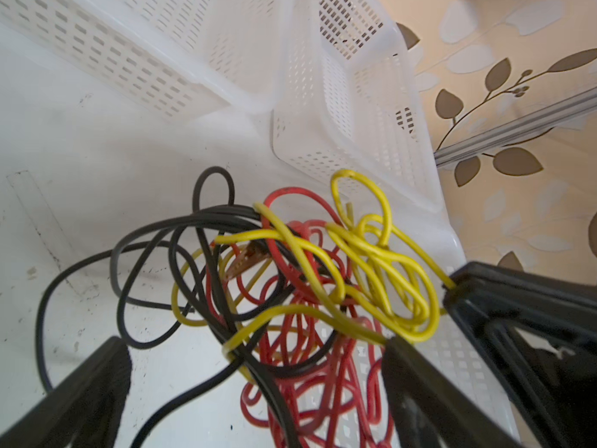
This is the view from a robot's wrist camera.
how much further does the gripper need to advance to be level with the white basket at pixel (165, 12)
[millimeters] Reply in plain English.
Around 286mm to go.
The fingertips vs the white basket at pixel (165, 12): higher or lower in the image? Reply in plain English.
In the image, the fingertips appear lower than the white basket at pixel (165, 12).
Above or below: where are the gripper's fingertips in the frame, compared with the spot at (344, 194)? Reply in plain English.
In the frame, the gripper's fingertips are below the spot at (344, 194).
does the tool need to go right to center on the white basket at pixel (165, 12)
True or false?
False
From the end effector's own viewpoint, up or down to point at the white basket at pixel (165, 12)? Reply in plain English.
Up, in the camera frame.
